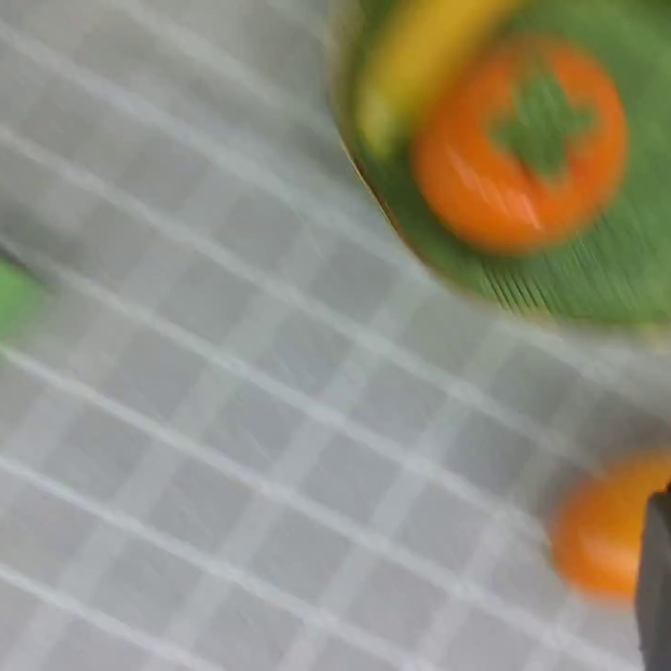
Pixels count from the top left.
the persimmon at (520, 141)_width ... 7.9 cm
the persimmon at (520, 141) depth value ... 30.1 cm
